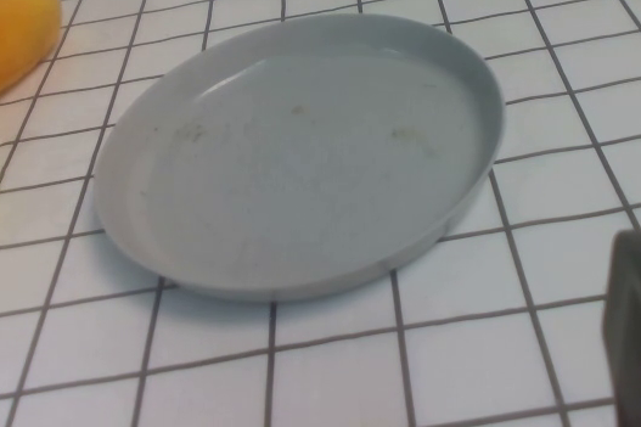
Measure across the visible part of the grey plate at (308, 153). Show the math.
Physical size ≈ 19.3 cm
Opposite edges: (98, 210), (503, 108)
Apparent size = √((503 − 98)² + (210 − 108)²) = 418 px
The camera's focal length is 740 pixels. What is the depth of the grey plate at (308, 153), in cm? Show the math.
Distance = focal length × physical size / apparent size = 740 × 19.3 / 418 = 34.2 cm
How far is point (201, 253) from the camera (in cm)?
33.0
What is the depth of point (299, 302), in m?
0.303
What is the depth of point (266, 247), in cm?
32.6
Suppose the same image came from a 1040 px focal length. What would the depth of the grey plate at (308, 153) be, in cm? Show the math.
Distance = focal length × physical size / apparent size = 1040 × 19.3 / 418 = 48.0 cm
